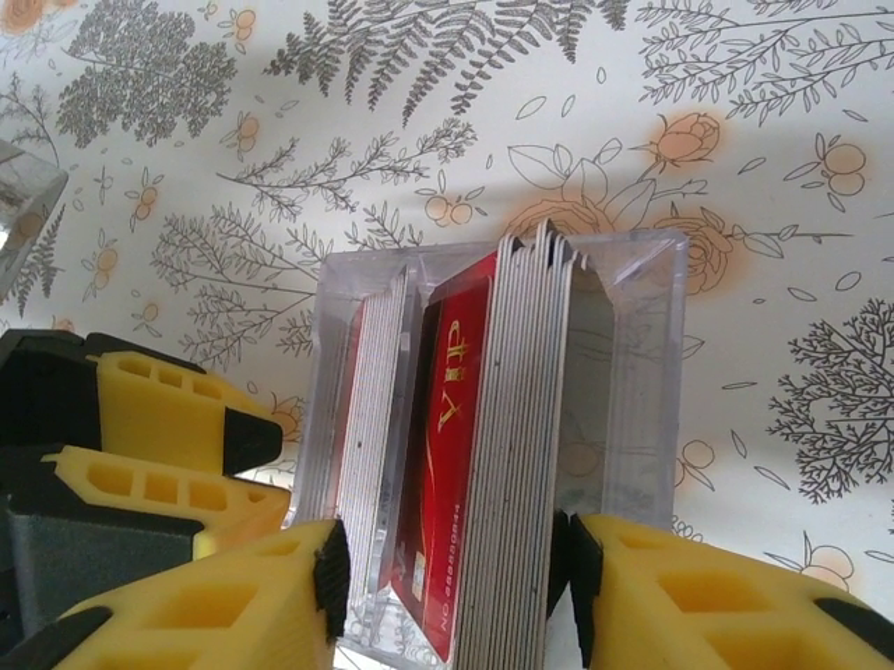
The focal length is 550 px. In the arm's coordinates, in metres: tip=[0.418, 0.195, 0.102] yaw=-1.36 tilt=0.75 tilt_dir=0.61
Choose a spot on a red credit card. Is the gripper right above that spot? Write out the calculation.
Red credit card: pixel (423, 550)
Where the gripper would land: (466, 539)
Offset right in the picture ≈ -0.015 m
Offset up in the picture ≈ -0.004 m
Picture right, in the arm's axes = (cos(yaw), sin(yaw)) = (cos(-1.36), sin(-1.36)) = (0.209, -0.978)
Picture up, in the arm's axes = (-sin(yaw), cos(yaw)) = (0.978, 0.209)
Move = offset right × picture right + offset up × picture up = -0.015 × (0.209, -0.978) + (-0.004) × (0.978, 0.209) = (-0.007, 0.014) m
Target = tip + move = (0.418, 0.195) + (-0.007, 0.014) = (0.411, 0.209) m
Length of the move = √((-0.007)² + 0.014²) = 0.016 m
Lined up (within 0.02 m)? 0.016 < 0.02, so yes
